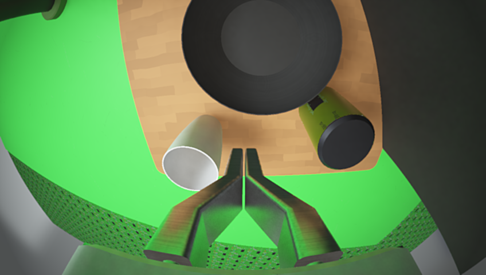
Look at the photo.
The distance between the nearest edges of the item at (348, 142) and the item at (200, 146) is 11.4 cm.
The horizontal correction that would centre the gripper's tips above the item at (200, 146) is 10.3 cm.
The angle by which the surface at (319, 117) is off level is 90°.
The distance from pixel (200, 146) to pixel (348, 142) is 16.4 cm.
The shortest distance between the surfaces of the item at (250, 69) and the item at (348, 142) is 1.3 cm.
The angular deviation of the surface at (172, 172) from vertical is 1°.
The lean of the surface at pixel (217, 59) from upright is 40°.
